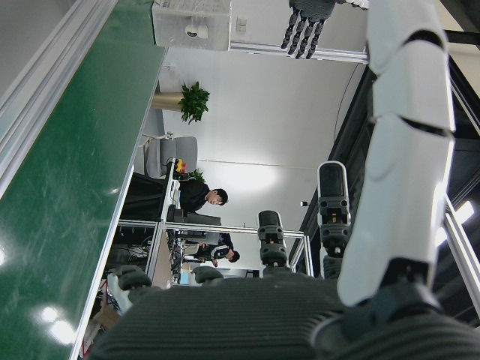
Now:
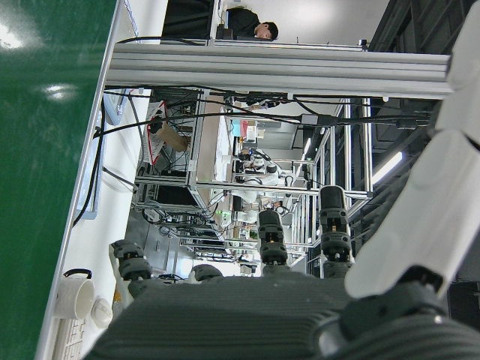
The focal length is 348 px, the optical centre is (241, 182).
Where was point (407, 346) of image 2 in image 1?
on the gripper
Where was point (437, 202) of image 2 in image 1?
moved
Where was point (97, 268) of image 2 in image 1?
out of view
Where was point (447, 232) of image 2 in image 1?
moved
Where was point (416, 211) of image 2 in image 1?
moved
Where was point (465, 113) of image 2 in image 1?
moved
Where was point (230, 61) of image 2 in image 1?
out of view
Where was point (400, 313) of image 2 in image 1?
on the gripper
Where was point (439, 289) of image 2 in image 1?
on the gripper
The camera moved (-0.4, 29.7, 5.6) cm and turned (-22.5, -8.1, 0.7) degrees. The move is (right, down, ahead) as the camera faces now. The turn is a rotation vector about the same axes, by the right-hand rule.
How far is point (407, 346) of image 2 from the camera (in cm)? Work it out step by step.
Match in image 1: it moves with the camera, so can't triangulate
Estimated depth ~ 7.0 cm
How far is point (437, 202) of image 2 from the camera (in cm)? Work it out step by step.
Match in image 1: it moved, so can't triangulate
Estimated depth ~ 7.8 cm
